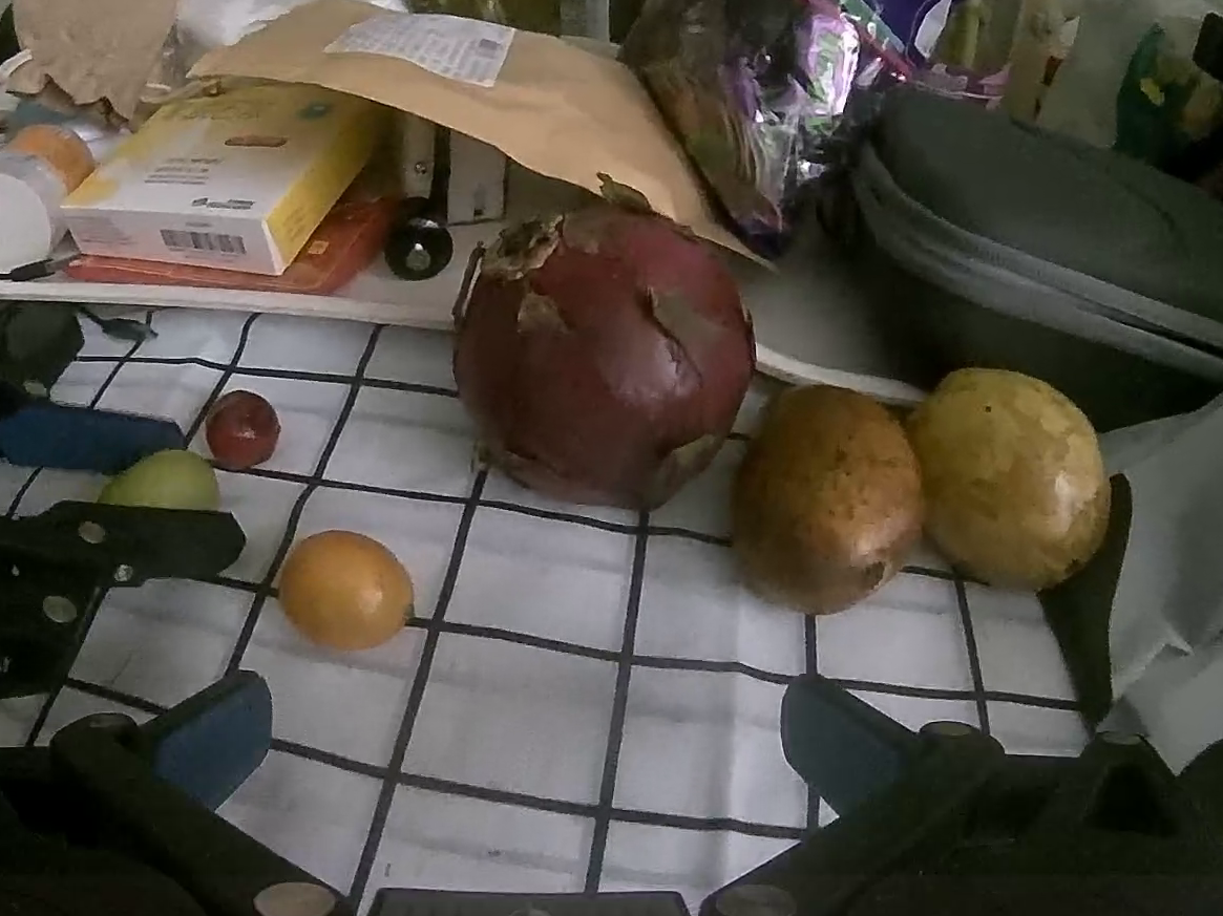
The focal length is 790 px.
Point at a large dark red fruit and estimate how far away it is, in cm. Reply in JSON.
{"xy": [604, 360], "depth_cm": 16.9}
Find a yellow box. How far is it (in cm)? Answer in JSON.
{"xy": [224, 183], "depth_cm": 26.5}
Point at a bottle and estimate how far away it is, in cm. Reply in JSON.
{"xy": [4, 204], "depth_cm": 25.0}
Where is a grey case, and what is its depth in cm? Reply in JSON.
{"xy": [1062, 230], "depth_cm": 17.7}
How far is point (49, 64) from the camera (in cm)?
24.8
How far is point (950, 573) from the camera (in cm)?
19.5
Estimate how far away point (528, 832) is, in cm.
15.4
